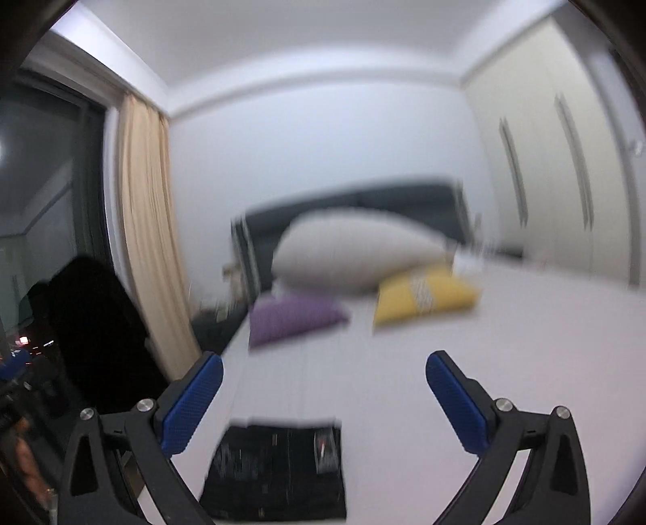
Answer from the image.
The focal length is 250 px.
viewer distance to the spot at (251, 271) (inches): 76
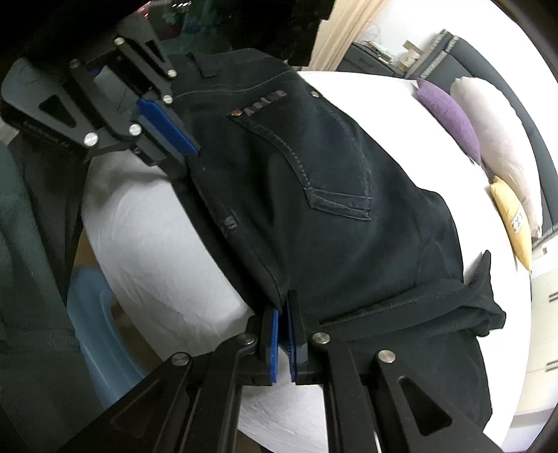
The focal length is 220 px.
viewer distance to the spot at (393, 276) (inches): 6
